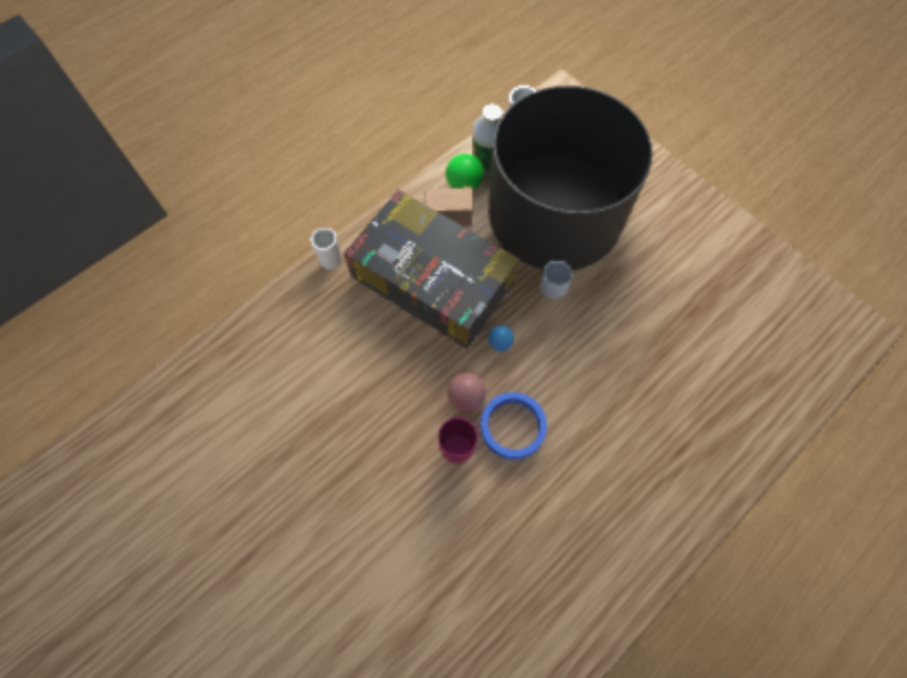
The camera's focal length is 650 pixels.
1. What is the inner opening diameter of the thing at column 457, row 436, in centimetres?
5.1 cm
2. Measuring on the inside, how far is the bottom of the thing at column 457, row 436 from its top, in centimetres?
7.6 cm
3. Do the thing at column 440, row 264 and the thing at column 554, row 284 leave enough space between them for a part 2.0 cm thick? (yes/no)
yes
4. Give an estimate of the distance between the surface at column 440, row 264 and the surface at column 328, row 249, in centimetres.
17.8 cm
